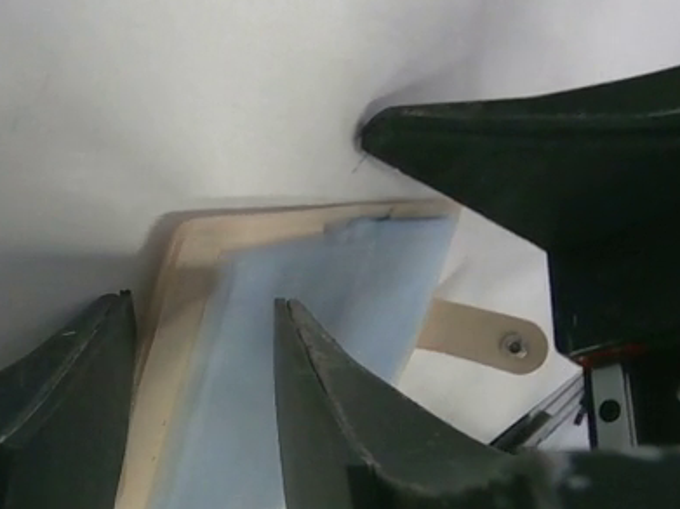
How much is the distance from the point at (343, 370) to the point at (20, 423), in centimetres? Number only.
4.3
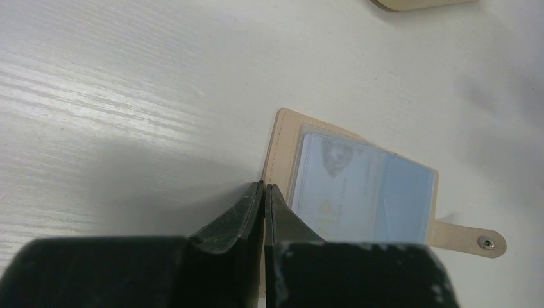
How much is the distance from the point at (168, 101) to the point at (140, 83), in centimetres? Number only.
1.4
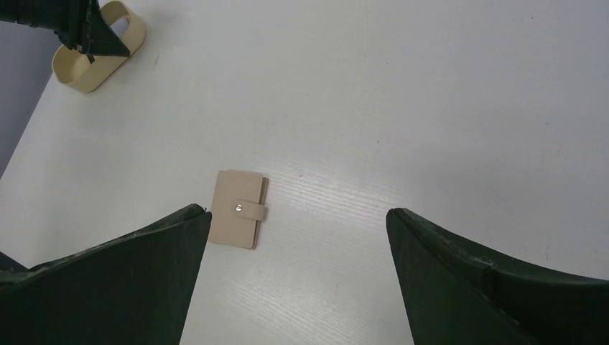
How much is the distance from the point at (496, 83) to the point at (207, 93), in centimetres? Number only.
42.7
